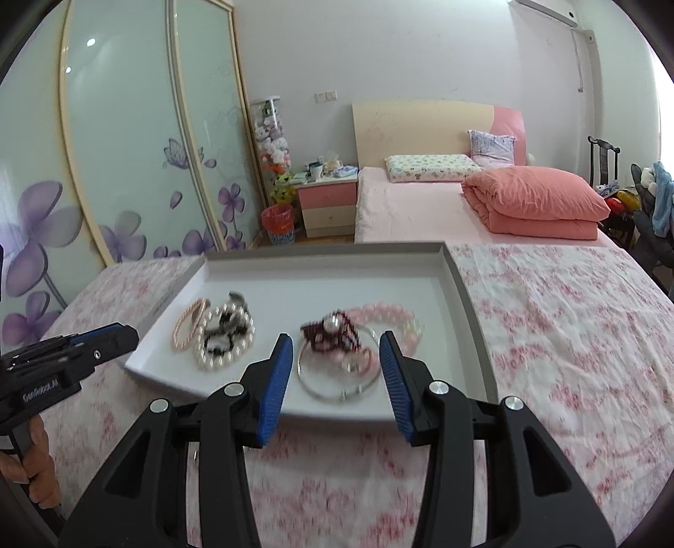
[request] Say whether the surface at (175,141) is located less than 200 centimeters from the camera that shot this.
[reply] yes
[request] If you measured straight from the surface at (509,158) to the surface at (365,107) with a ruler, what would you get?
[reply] In the real scene, the surface at (509,158) and the surface at (365,107) are separated by 121 centimeters, point to point.
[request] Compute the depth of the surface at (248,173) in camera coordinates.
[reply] Relative to the camera, the surface at (248,173) sits at a depth of 194 centimeters.
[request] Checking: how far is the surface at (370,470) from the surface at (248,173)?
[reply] The Euclidean distance from the surface at (370,470) to the surface at (248,173) measures 218 centimeters.
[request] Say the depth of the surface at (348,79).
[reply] The surface at (348,79) has a depth from the camera of 163 centimeters.
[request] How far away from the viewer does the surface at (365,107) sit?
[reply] The surface at (365,107) sits 170 centimeters from the camera.
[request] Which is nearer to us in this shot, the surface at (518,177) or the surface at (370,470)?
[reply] Of the surface at (518,177) and the surface at (370,470), the one in front from the camera's view is the surface at (370,470).
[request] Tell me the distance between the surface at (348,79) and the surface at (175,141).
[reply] The direct distance between the surface at (348,79) and the surface at (175,141) works out to 137 centimeters.
